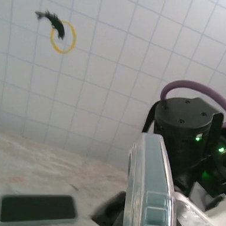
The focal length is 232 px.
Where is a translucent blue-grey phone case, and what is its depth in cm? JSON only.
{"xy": [148, 206], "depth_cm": 6.8}
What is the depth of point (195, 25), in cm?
61.5
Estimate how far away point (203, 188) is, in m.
0.289
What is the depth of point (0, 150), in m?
0.583
